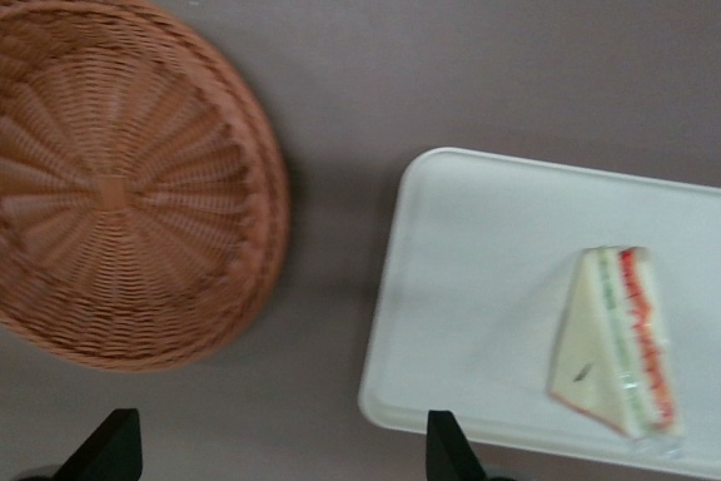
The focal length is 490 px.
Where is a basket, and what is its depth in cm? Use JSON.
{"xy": [95, 177], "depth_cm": 40.0}
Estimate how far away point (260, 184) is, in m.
0.347
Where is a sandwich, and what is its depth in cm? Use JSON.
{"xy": [613, 341], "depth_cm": 36.1}
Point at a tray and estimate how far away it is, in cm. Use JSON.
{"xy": [471, 267], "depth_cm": 41.2}
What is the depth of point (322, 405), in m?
0.473
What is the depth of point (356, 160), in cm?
39.0
